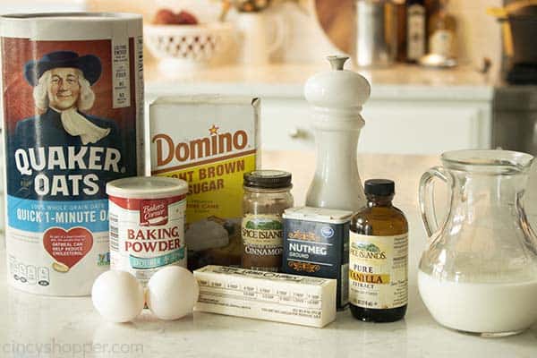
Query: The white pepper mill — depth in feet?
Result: 4.4 feet
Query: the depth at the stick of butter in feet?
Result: 4.2 feet
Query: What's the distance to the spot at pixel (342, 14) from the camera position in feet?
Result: 11.6 feet
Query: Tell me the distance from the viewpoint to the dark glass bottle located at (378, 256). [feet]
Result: 4.1 feet
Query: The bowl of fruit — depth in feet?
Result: 10.8 feet
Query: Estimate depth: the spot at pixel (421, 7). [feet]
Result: 11.1 feet
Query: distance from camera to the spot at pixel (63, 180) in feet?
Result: 4.4 feet
